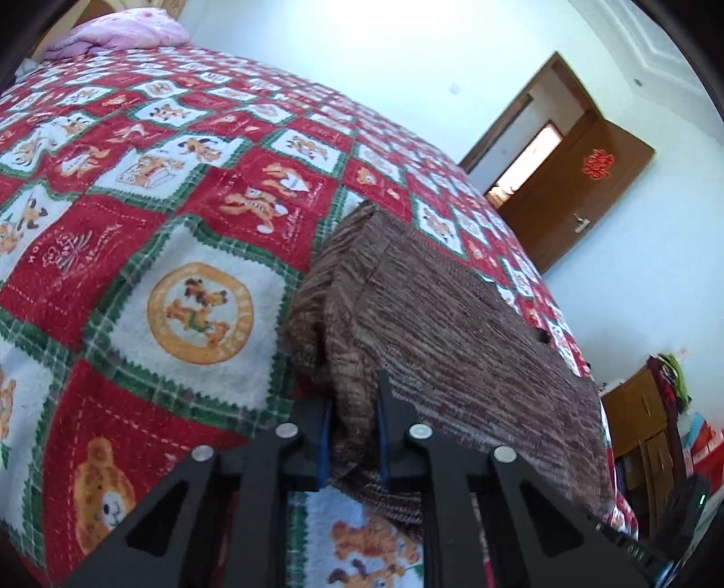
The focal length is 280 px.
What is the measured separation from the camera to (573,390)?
25.1cm

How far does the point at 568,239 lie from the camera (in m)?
1.693

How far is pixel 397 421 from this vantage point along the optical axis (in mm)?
84

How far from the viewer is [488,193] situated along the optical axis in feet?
12.312

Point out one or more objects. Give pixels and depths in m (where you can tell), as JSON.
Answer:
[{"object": "pink crumpled quilt", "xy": [121, 33]}, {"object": "knit", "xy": [452, 326], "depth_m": 0.184}, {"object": "open brown wooden door", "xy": [570, 190], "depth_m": 1.703}]

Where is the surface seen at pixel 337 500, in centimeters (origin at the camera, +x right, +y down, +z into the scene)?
(-0.6, 7.7, 9.1)

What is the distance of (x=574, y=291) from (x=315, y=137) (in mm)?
2219

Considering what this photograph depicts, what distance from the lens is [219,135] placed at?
0.219m

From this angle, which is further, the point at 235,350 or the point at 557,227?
the point at 557,227

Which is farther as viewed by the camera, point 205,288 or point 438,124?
point 438,124

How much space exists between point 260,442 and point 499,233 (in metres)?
0.663

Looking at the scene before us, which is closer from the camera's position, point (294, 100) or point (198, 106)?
point (198, 106)

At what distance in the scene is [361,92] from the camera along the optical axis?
158.9 cm

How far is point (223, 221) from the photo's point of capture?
0.150 m

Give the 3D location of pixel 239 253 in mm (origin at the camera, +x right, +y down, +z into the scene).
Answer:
(-63, -30, 142)

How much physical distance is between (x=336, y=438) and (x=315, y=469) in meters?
0.026

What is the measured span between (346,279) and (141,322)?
0.345ft

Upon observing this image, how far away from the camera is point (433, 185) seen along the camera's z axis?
1.623 feet
